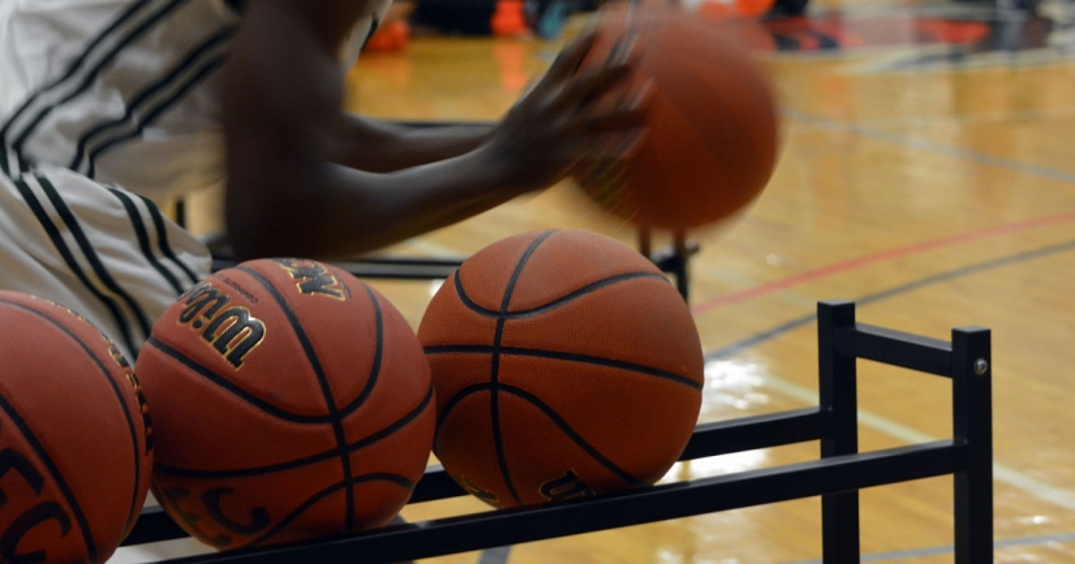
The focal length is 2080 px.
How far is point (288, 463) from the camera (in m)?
1.605
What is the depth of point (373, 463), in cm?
162.9
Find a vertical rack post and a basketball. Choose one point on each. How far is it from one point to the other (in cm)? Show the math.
Vertical rack post: at (838, 429), depth ≈ 195.5 cm
Basketball: at (284, 405), depth ≈ 160.4 cm
Gap across the image ≈ 48.0 cm
Depth gap = 195.5 − 160.4 = 35.1 cm
Total distance = √(gap across the image² + depth gap²) = √(48.0² + 35.1²) = 59.5 cm
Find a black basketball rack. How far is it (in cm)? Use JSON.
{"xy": [725, 490], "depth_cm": 170.4}
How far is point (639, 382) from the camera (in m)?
1.712
